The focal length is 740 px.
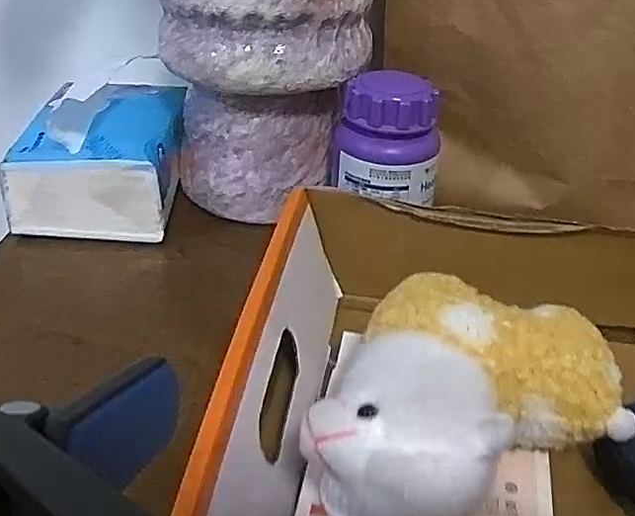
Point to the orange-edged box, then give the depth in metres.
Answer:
(579, 274), 0.366 metres

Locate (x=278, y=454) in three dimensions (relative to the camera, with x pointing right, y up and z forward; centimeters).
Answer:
(-1.6, -7.5, 27.5)

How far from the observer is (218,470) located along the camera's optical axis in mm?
223

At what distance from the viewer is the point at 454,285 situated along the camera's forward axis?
27.6 cm

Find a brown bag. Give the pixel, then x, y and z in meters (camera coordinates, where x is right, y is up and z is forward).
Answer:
(549,17), at (0.133, 0.139, 0.397)

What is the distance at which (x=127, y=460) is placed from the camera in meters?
0.122

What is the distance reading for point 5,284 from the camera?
402 millimetres

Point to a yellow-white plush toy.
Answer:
[470,392]

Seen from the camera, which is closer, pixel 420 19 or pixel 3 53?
pixel 420 19

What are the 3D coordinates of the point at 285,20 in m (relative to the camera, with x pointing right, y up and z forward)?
(-0.019, 0.126, 0.380)

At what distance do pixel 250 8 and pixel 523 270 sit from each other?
0.198 m

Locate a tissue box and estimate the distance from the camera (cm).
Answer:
[95,160], 41.2 cm

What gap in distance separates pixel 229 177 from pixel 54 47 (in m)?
0.223

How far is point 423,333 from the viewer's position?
253 mm

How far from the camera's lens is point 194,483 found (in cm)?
20.9

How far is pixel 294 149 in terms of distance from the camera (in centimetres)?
44.3

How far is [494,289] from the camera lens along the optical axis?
14.92 inches

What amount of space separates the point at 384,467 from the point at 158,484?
0.412ft

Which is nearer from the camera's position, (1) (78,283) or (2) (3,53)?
(1) (78,283)

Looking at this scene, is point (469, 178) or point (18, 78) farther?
point (18, 78)

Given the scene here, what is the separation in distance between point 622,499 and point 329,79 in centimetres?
26.9
